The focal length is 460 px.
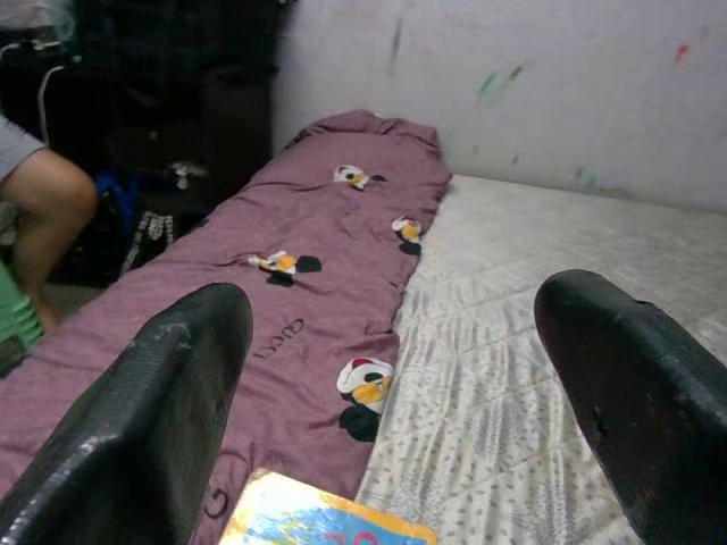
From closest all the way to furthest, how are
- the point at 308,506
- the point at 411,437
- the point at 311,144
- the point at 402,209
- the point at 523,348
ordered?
the point at 308,506, the point at 411,437, the point at 523,348, the point at 402,209, the point at 311,144

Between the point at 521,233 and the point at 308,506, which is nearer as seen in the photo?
the point at 308,506

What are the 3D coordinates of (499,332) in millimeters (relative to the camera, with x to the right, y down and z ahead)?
(211, 95, 738)

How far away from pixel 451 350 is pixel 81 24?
3.724ft

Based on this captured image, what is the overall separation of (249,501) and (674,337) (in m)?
0.445

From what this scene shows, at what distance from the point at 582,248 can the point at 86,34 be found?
1.245 m

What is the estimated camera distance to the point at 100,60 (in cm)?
111.7

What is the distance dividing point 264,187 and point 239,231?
20.6 centimetres

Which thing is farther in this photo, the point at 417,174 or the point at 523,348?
the point at 417,174

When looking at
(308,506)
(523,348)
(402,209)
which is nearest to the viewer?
(308,506)

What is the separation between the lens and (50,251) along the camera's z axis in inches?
41.30

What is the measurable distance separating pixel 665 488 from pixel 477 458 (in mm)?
514

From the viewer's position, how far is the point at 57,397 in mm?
555

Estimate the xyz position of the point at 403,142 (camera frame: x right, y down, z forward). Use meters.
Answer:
(0.105, -0.363, 1.298)

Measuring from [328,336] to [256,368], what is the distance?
0.115 m

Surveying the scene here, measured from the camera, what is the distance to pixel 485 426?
57.5 cm

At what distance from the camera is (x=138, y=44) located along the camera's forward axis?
106.6 centimetres

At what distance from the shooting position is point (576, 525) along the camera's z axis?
1.543ft

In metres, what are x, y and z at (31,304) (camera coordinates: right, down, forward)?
(-0.796, 0.077, 1.104)

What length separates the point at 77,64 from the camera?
1169mm

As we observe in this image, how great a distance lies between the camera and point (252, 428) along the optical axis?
0.519 metres

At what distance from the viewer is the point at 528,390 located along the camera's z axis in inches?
24.85

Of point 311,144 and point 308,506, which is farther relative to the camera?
point 311,144
